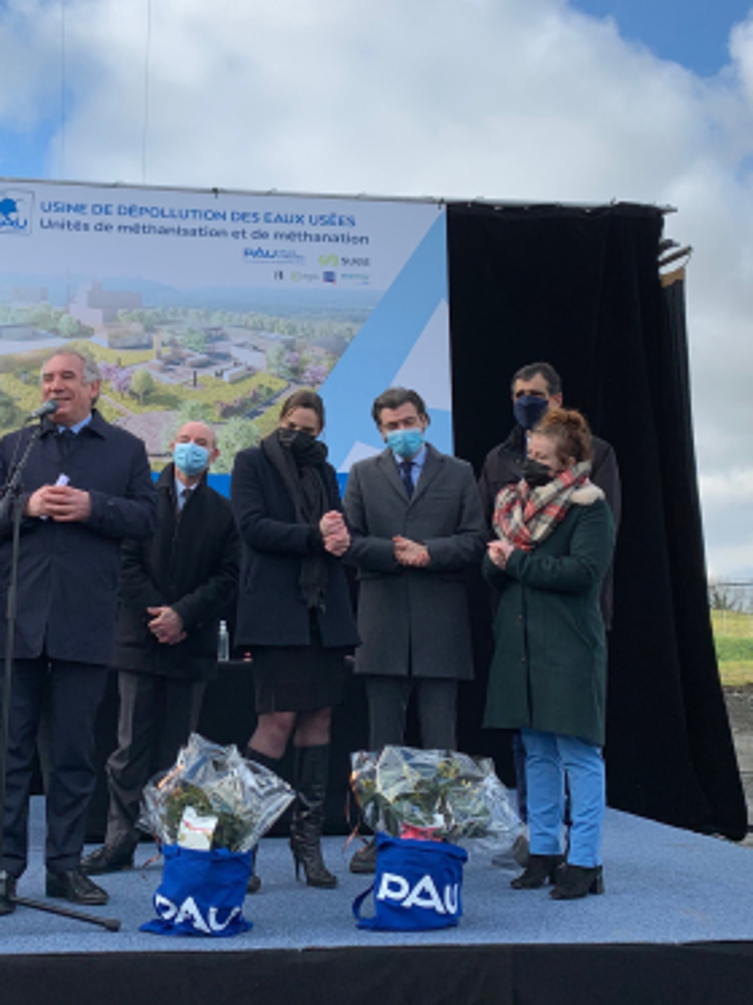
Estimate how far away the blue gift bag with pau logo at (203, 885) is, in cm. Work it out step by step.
Opposite edges: (140, 927), (251, 927)
Real size ≈ 25.7 cm
Apparent size = 251 - 140 = 111 px
Focal length ≈ 1120 px
Depth = focal length × real size / apparent size = 1120 × 25.7 / 111 = 259.3 cm
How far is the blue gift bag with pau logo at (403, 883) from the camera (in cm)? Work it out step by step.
Opposite edges: (353, 903), (461, 903)
Real size ≈ 25.9 cm
Apparent size = 461 - 353 = 108 px
Depth = focal length × real size / apparent size = 1120 × 25.9 / 108 = 268.6 cm
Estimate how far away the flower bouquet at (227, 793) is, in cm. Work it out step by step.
Opposite edges: (236, 747), (157, 841)
Real size ≈ 29.9 cm
Apparent size = √((236 - 157)² + (841 - 747)²) = 123 px
Depth = focal length × real size / apparent size = 1120 × 29.9 / 123 = 272.3 cm
